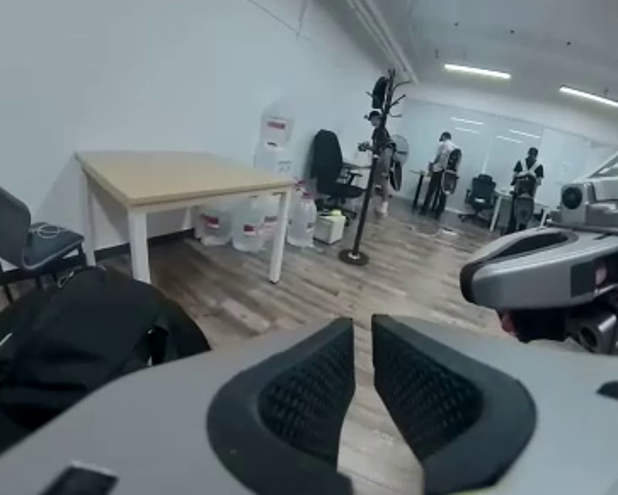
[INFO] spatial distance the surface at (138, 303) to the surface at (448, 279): 2459 mm.
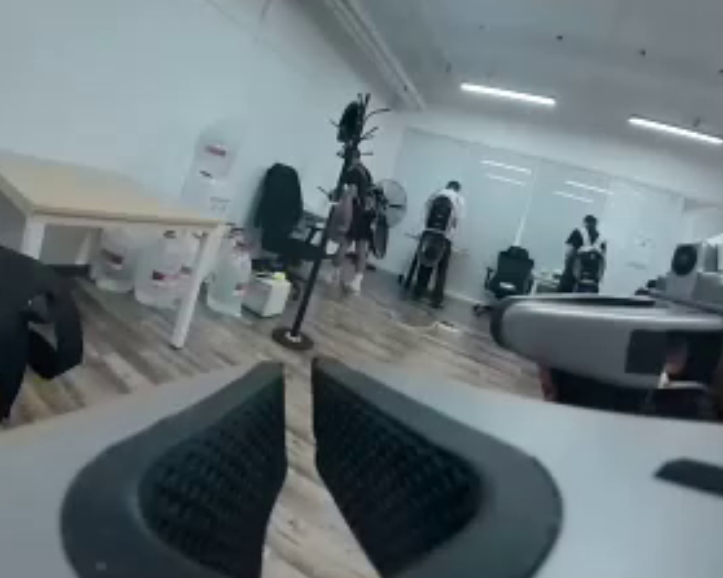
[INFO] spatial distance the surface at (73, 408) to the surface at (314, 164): 3848 mm.
